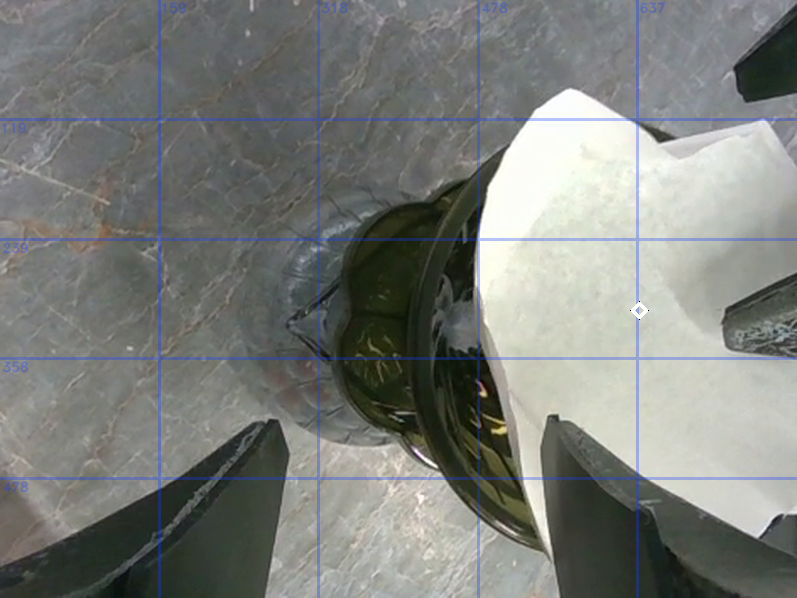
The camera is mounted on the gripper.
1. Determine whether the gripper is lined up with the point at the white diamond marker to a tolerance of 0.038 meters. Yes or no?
No
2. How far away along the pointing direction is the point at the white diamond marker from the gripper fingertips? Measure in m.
~0.024 meters
